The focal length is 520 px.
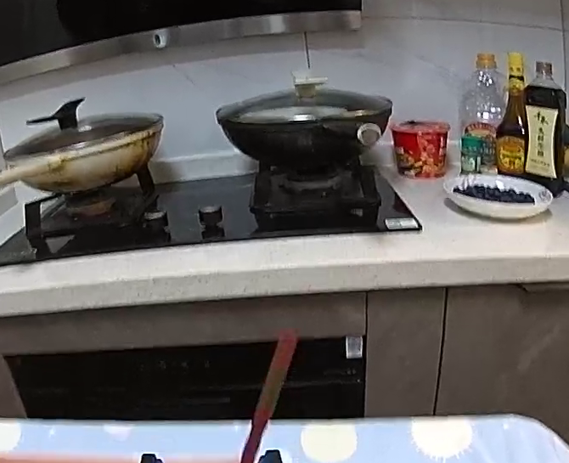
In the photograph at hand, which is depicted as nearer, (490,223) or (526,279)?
(526,279)

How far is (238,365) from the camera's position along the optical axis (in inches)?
30.73

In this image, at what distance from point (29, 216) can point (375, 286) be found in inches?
25.86

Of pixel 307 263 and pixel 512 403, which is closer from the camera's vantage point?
pixel 307 263

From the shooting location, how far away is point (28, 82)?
118.2cm

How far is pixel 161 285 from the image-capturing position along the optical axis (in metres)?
0.716

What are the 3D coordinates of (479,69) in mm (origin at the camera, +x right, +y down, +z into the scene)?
(453, -389, 1128)

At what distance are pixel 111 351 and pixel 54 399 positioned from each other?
162 mm

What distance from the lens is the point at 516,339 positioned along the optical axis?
761 mm

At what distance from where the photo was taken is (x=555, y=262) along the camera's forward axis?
70.6 centimetres

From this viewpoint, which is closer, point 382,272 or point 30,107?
point 382,272

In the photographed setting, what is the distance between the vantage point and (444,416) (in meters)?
0.812

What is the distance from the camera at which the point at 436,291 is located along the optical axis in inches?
28.95

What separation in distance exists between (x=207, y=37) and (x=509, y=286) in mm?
808

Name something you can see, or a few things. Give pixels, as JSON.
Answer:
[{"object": "red chopstick", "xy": [250, 451]}]

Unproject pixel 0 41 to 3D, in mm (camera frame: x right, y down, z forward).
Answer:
(-625, -475, 1042)

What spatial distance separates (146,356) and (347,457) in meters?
0.433

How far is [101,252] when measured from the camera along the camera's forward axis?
0.813 m
